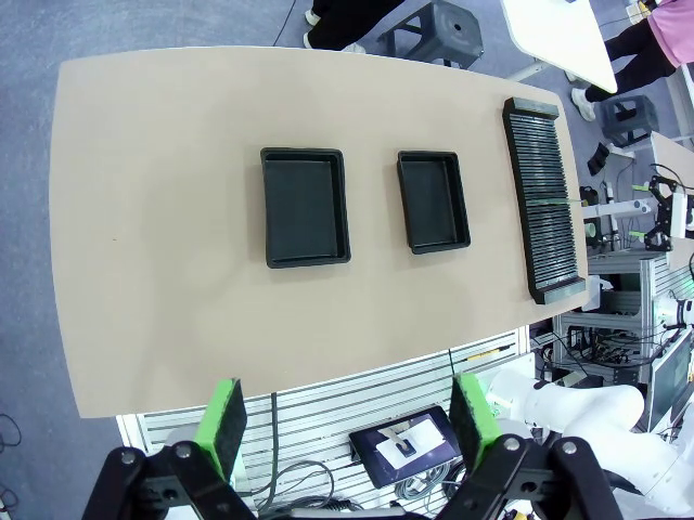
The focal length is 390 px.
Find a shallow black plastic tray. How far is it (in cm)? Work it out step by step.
Location: (305, 179)
Opposite edges: (266, 208), (345, 205)
Apparent span = √((345 − 266)² + (208 − 205)²) = 79 px
Physical span ≈ 13.1 cm
Depth = focal length × physical span ÷ apparent span = 390 × 13.1 ÷ 79 = 64.7 cm
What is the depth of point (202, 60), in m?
0.57
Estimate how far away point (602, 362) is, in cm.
175.1
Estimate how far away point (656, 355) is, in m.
1.45
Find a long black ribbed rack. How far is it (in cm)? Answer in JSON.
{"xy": [555, 281], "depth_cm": 85.2}
